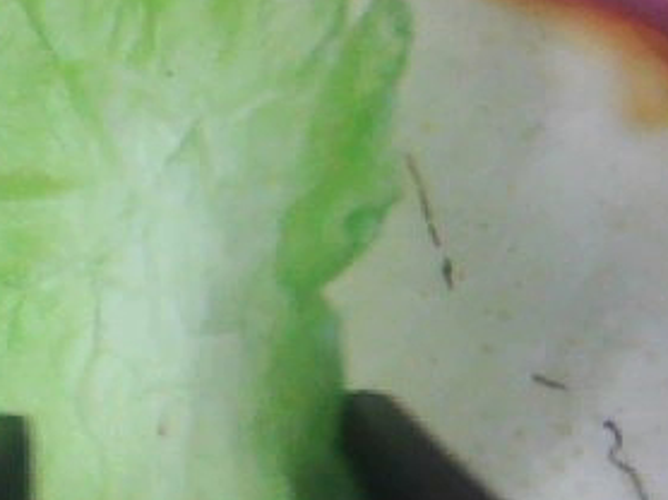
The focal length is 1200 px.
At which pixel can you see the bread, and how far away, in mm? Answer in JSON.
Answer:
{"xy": [594, 344], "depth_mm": 149}

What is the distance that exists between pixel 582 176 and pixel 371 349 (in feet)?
0.11

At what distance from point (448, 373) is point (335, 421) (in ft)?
0.14

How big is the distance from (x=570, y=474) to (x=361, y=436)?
0.168 feet

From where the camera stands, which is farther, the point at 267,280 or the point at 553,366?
the point at 553,366

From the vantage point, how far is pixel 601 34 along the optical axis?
0.467ft

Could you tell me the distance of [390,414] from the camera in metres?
0.12

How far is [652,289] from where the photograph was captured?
0.15 metres

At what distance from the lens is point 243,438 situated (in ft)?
0.37

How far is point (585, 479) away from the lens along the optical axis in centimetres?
15.4

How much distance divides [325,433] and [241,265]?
17mm

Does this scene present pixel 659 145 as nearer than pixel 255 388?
No

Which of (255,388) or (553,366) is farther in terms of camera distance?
(553,366)

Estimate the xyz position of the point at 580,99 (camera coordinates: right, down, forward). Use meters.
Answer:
(0.028, -0.017, 0.144)

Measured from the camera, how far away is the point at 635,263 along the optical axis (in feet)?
0.48

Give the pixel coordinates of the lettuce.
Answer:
[140, 272]

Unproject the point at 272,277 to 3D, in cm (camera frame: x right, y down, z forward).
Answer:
(-0.6, 0.3, 11.2)

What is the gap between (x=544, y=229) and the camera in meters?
0.15

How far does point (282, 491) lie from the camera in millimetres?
112
